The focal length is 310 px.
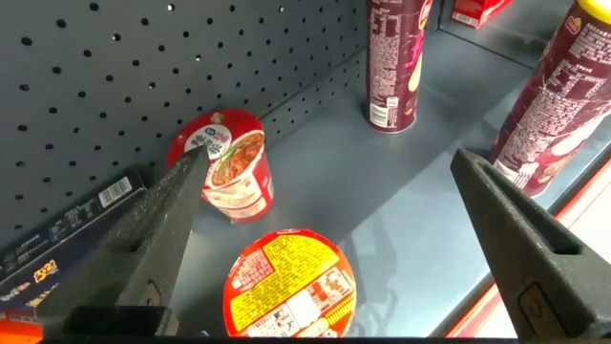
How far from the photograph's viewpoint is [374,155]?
387 mm

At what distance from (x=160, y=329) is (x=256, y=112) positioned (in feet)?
1.08

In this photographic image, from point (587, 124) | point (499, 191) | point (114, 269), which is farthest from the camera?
point (587, 124)

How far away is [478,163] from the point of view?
10.9 cm

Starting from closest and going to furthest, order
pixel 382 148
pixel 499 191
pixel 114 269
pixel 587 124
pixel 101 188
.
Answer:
1. pixel 114 269
2. pixel 499 191
3. pixel 587 124
4. pixel 101 188
5. pixel 382 148

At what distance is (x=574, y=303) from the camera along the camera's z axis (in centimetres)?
6.4

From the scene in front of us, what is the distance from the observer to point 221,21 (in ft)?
0.93

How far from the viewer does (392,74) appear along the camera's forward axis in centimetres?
33.4

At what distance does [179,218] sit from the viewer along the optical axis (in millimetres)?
94

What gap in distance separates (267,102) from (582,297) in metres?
0.34

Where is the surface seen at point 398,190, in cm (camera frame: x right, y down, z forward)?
(10.7, 1.5, 35.5)

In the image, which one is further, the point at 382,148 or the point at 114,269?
the point at 382,148

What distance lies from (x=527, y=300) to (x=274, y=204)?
0.31 meters

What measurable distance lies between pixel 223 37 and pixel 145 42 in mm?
71

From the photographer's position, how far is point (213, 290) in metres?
0.33

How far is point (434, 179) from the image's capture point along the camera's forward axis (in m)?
0.35

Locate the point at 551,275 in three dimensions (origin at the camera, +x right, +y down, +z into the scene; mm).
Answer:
(56, 22, 71)

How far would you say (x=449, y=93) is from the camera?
16.81 inches

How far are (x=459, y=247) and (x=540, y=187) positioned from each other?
92 mm

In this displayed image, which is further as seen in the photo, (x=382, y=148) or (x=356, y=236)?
(x=382, y=148)

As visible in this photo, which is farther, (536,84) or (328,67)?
(328,67)

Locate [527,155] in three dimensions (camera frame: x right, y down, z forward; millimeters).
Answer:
(185, -19, 257)

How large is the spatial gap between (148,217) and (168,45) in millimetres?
231
